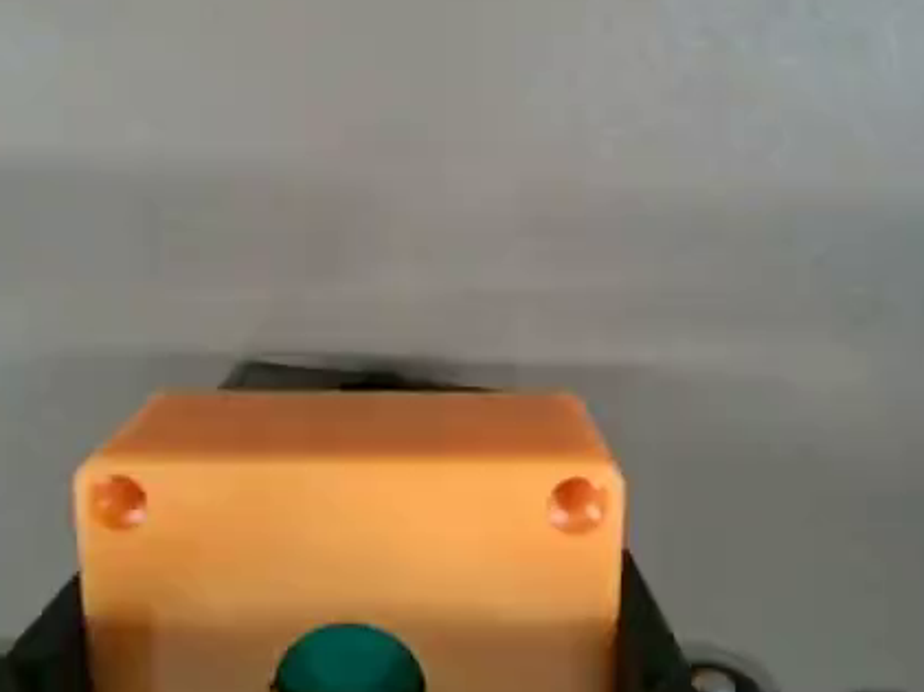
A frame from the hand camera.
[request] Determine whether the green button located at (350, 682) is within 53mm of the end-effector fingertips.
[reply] yes
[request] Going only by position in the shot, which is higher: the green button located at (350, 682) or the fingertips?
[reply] the fingertips
